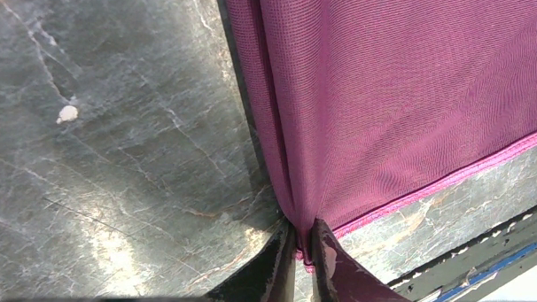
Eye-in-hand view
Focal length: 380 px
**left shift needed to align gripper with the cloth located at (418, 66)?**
nope

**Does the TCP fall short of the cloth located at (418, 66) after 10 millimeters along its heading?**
yep

